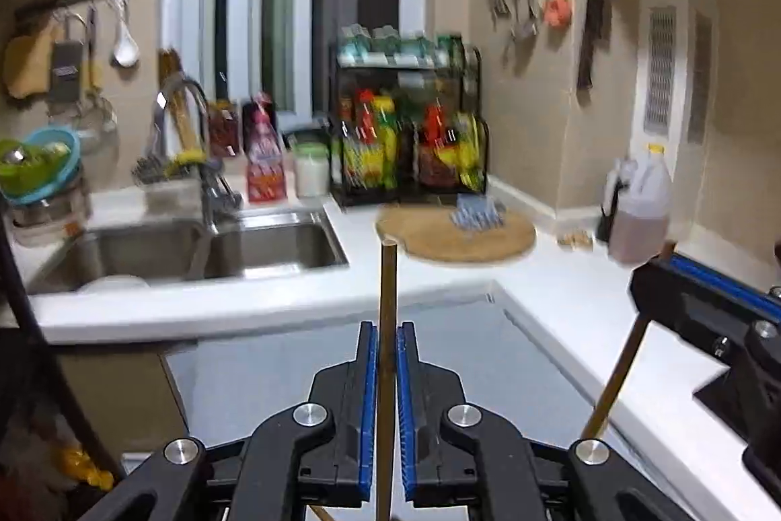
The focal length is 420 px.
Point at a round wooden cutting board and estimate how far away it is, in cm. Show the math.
Location: (426, 231)
Endpoints: (377, 229), (534, 240)
Size in pixels = sqrt((534 - 377)^2 + (240 - 229)^2) = 157 px
True size ≈ 33.5 cm
Depth = focal length * true size / size in pixels = 420 * 33.5 / 157 = 89.6 cm
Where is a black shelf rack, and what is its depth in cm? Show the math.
Location: (359, 76)
Endpoints: (331, 127), (487, 125)
Size in pixels = sqrt((487 - 331)^2 + (127 - 125)^2) = 156 px
True size ≈ 41.1 cm
Depth = focal length * true size / size in pixels = 420 * 41.1 / 156 = 110.7 cm
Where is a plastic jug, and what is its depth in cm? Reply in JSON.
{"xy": [643, 215], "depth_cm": 69.9}
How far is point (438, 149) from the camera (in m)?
1.051
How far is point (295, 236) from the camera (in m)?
0.982
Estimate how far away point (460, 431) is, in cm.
7.0
